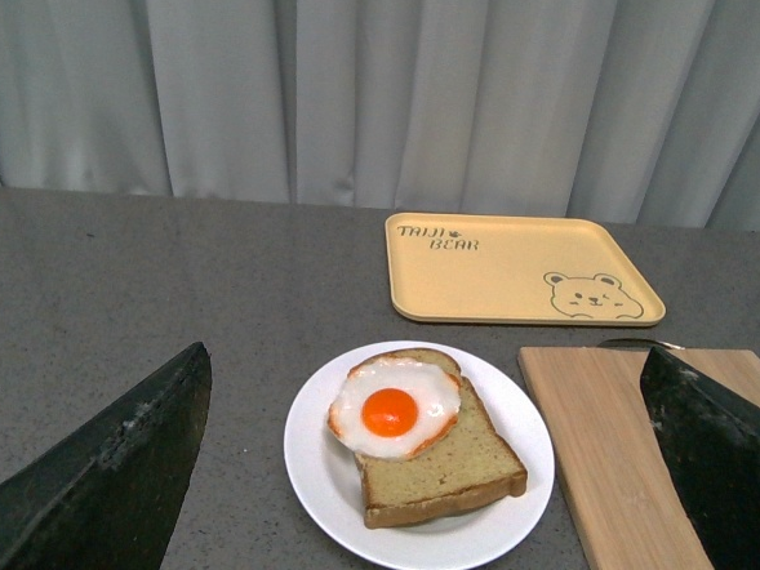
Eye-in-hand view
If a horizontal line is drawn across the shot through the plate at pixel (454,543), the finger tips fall above it.
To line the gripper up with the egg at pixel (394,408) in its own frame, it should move 4 millimeters right and 203 millimeters down.
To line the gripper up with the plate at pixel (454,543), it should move 40 millimeters right and 244 millimeters down.
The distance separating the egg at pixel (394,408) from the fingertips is 278 millimeters.
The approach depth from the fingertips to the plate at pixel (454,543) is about 113 millimeters.
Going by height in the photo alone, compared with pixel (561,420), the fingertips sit higher.
